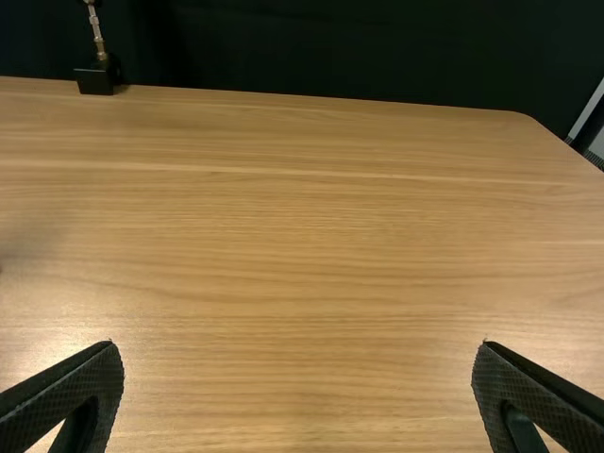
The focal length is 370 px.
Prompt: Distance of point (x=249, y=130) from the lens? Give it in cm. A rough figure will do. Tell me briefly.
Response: About 48 cm.

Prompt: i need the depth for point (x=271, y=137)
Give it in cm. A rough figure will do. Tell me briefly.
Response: Maybe 47 cm.

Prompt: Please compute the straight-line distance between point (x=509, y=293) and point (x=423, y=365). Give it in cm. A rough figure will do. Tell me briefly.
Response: About 11 cm apart.

